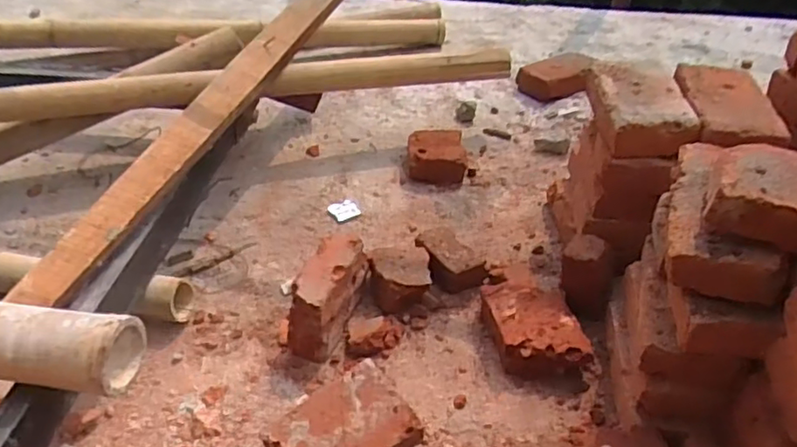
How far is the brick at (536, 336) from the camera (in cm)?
82.1
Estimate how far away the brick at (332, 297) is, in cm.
83.0
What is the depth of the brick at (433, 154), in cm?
114.5
